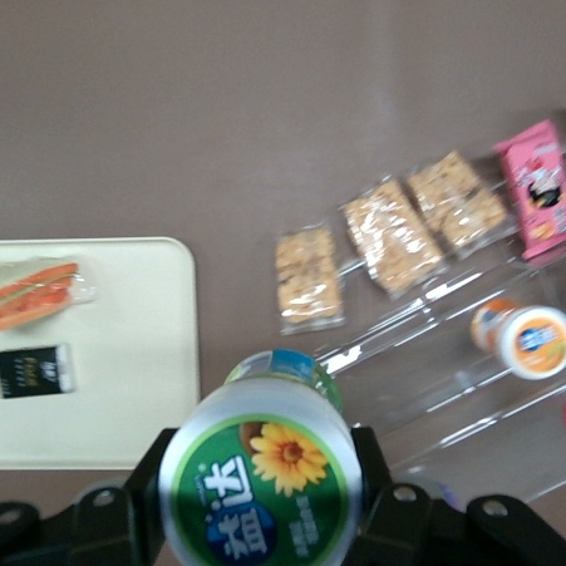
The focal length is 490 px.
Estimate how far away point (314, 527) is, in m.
0.123
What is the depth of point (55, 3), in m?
0.534
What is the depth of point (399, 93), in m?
0.524
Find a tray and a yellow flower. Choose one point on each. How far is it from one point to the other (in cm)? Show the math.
Tray: pixel (133, 340), depth ~ 55.0 cm
Yellow flower: pixel (289, 459), depth ~ 12.3 cm
Difference across the image ~ 19.0 cm
Depth difference = 55.0 - 12.3 = 42.7 cm
Straight-line distance = sqrt(difference across the image**2 + depth difference**2) = sqrt(19.0**2 + 42.7**2) = 46.7 cm
